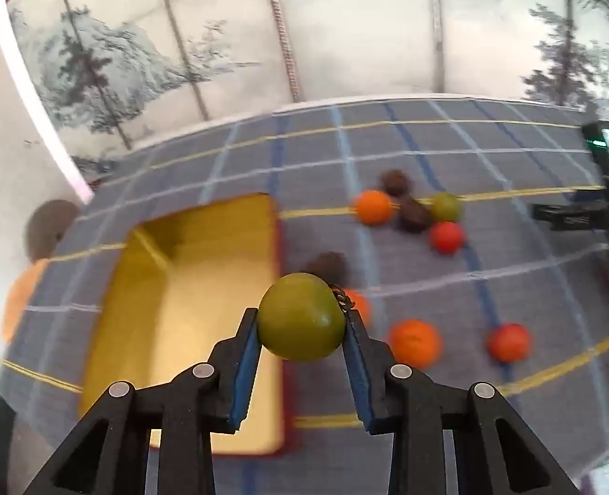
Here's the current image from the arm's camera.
- closest to lens, the spot at (352, 247) or the spot at (224, 89): the spot at (352, 247)
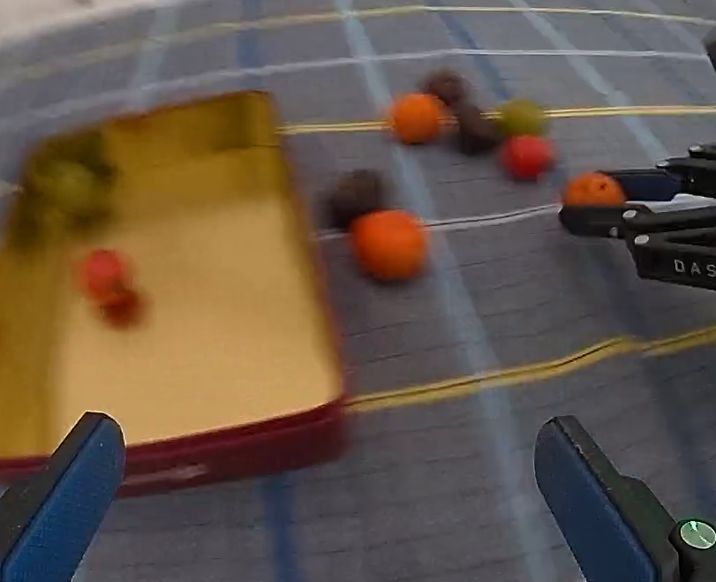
- closest to lens, the spot at (266, 428) or the spot at (188, 269): the spot at (266, 428)
